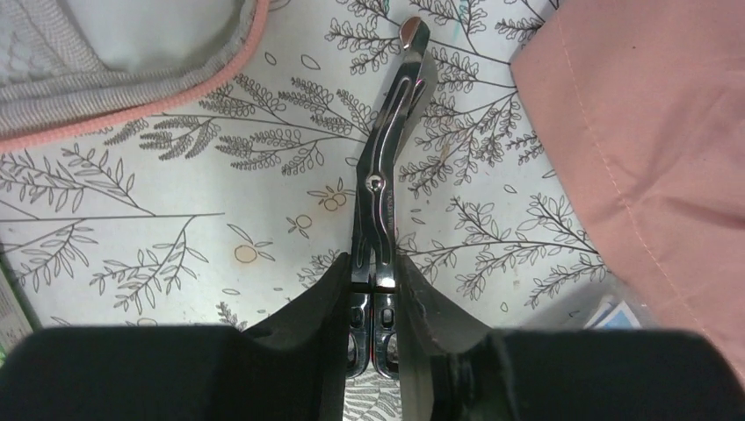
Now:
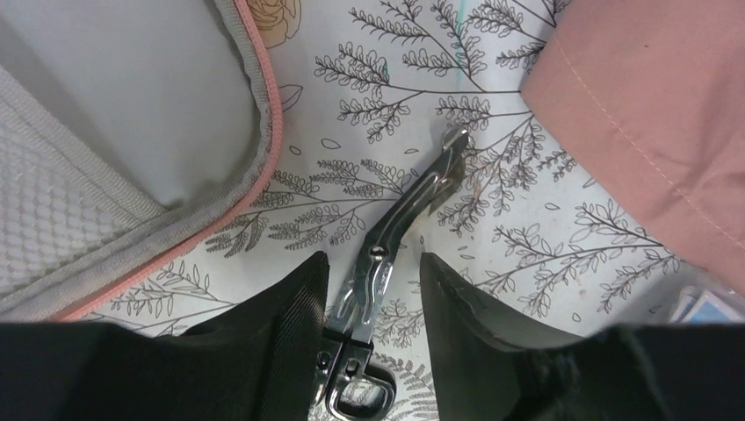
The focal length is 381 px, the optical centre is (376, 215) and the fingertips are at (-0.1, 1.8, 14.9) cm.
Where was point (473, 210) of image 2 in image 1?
[436, 173]
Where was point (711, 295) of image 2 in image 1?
[625, 305]
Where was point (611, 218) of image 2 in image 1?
[559, 215]
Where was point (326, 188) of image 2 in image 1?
[293, 109]
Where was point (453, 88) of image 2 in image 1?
[449, 41]
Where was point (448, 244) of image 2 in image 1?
[403, 203]
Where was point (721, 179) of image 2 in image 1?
[659, 199]
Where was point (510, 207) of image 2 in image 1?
[472, 179]
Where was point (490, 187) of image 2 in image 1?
[458, 153]
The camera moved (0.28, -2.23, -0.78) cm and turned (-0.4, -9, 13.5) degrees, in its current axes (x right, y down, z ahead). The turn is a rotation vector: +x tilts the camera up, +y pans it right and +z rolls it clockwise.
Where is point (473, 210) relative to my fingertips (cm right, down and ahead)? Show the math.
Match in image 1: (436, 173)
Lens distortion: small
Corrected for the turn = (436, 173) rotated by (0.4, 9, -13.5) degrees = (486, 148)
Disparity in y = 148 - 210 = -62 px
Pixels from centre = 148 - 215 = -67 px
Depth = (focal length * move down - pixels from centre * move ahead) / disparity = (381 * (-2.23) - (-67) * (-0.78)) / (-62) = (-849.63 - 52.26) / (-62) = -901.89 / (-62) = 14.5 cm
Right of the camera = (x - centre x) * depth / focal length = (473 - 376) * 14.5 / 381 = 3.7 cm
Down from the camera = (y - centre y) * depth / focal length = (210 - 215) * 14.5 / 381 = -0.2 cm
Offset = (right, down, depth) - fingertips = (3.7, -0.2, 14.5) - (-0.1, 1.8, 14.9) = (3.8, -2.0, -0.4) cm
Is that point where the fingertips would close? maybe
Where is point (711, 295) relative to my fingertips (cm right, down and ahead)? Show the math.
Match in image 1: (625, 305)
Lens distortion: small
Corrected for the turn = (625, 305) rotated by (0.4, 9, -13.5) degrees = (737, 238)
Disparity in y = 238 - 295 = -57 px
Pixels from centre = 238 - 215 = 23 px
Depth = (focal length * move down - pixels from centre * move ahead) / disparity = (381 * (-2.23) - 23 * (-0.78)) / (-57) = (-849.63 - (-17.94)) / (-57) = -831.69 / (-57) = 14.6 cm
Right of the camera: about 13.0 cm
Down from the camera: about 3.1 cm
Offset = (right, down, depth) - fingertips = (13.0, 3.1, 14.6) - (-0.1, 1.8, 14.9) = (13.1, 1.3, -0.3) cm
Is that point where the fingertips would close? no
